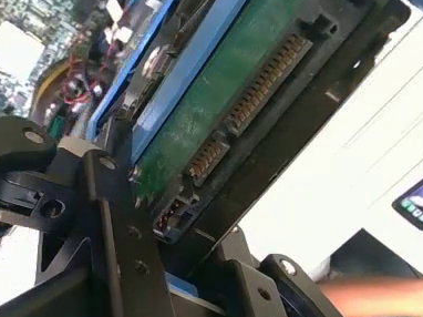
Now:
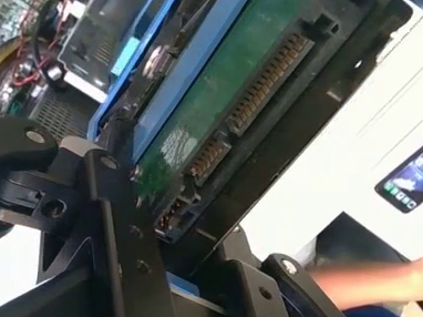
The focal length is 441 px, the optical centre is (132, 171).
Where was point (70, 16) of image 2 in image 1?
[117, 40]
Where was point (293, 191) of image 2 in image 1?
[315, 206]
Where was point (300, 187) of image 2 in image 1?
[322, 203]
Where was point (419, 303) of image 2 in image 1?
out of view
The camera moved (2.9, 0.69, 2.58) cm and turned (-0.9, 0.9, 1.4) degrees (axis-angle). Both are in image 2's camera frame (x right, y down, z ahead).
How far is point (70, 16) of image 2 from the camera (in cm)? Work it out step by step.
In image 1: (117, 40)
Lens distortion: small
Without the rotation = (117, 40) rotated by (0.9, -0.9, -1.4) degrees = (107, 33)
Parallax in x = 107 - 70 = 37 px
Pixels from centre = 107 - 132 = -25 px
Depth = (focal length × move right - pixels from centre × move ahead) / parallax = (441 × 2.9 - (-25) × 2.58) / 37 = (1278.9 - (-64.5)) / 37 = 1343.4 / 37 = 36.3 cm
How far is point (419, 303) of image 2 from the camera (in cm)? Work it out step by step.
In image 1: out of view, so can't triangulate
Depth ≈ 116.5 cm
